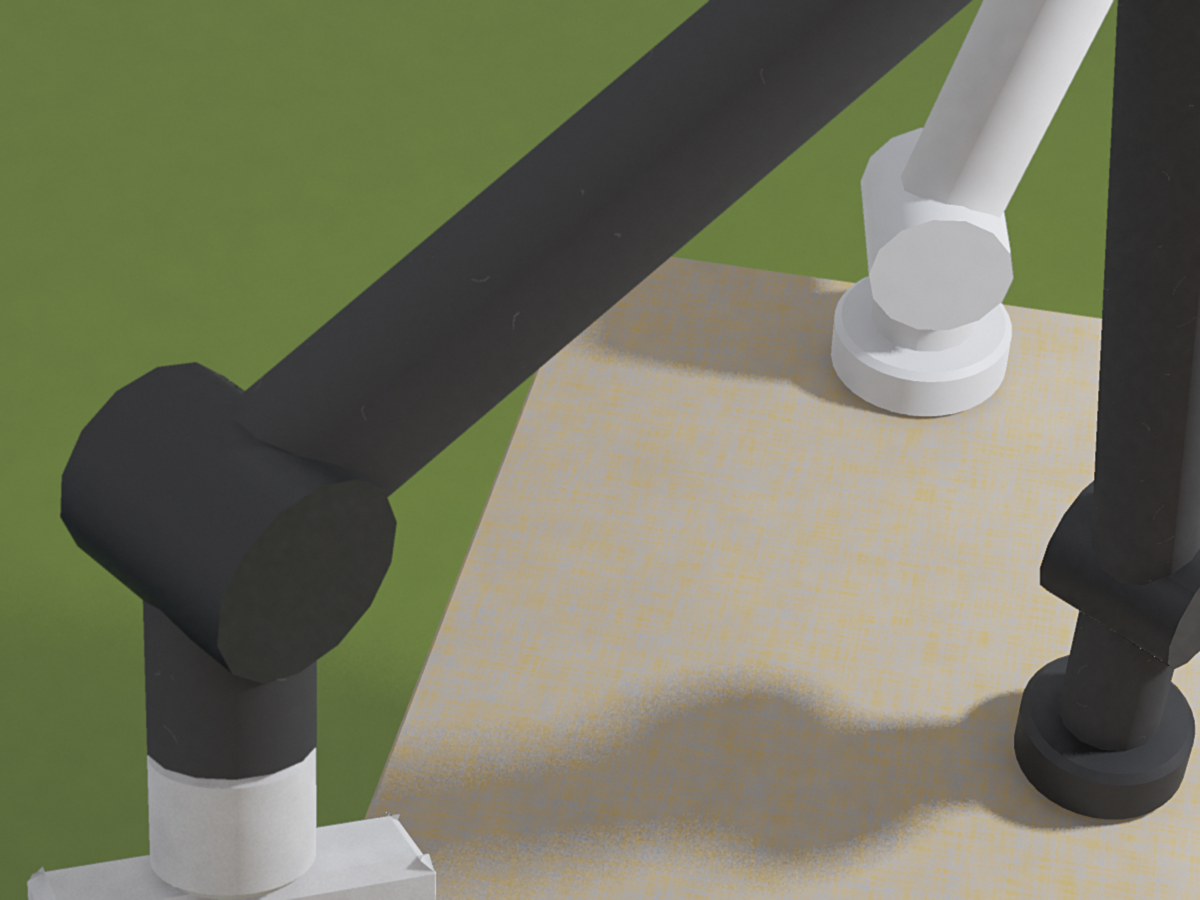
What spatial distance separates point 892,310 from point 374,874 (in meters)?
0.668

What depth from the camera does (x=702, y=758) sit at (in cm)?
112.3

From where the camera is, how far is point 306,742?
64.7 centimetres

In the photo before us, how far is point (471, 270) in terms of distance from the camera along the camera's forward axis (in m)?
0.618

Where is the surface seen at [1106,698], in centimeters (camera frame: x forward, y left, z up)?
(105.9, -24.2, -11.9)

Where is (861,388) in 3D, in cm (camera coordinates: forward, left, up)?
(131.0, -15.5, 3.6)

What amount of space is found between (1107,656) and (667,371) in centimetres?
38.5

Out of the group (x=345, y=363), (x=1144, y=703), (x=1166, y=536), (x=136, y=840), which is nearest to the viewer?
(x=345, y=363)

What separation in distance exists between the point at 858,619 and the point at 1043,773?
0.145 metres

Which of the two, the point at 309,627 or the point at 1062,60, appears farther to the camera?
the point at 1062,60

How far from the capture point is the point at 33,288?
8.217 feet

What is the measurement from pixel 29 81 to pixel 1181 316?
220.9cm

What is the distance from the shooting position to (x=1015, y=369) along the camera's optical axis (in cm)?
133.9

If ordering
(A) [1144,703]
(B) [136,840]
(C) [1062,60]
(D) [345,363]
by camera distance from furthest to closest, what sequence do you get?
(B) [136,840]
(C) [1062,60]
(A) [1144,703]
(D) [345,363]

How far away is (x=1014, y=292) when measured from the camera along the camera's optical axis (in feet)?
8.194

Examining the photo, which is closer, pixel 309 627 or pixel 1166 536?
pixel 309 627

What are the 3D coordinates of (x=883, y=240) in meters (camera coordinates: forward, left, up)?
(1.232, -0.158, 0.117)

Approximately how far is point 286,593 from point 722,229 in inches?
78.95

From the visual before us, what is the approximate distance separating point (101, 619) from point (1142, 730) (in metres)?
1.300

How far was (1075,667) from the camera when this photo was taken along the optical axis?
1.066m

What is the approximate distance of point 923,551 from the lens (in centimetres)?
122.9

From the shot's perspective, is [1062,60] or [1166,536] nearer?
[1166,536]

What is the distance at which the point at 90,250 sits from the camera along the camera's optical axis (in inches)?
100.56
